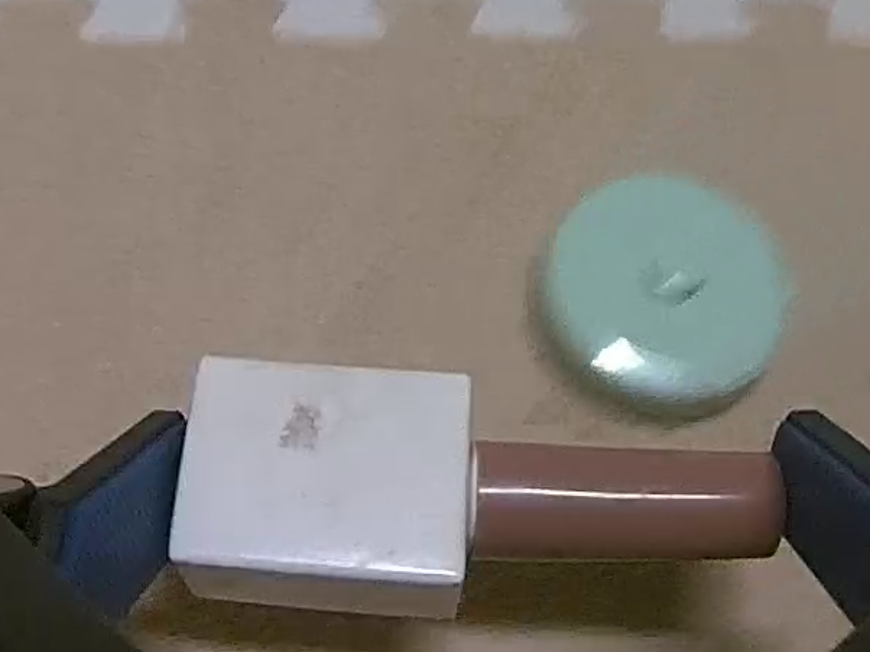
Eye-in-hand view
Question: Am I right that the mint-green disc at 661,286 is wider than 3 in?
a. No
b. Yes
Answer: a

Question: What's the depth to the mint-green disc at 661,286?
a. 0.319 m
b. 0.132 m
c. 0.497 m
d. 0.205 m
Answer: d

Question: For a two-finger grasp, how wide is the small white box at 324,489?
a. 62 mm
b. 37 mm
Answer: b

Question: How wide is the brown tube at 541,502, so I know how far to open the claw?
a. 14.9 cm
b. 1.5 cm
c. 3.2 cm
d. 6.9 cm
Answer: b

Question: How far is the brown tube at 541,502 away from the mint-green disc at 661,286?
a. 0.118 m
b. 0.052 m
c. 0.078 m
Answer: c

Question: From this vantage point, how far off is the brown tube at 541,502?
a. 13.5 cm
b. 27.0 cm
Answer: a

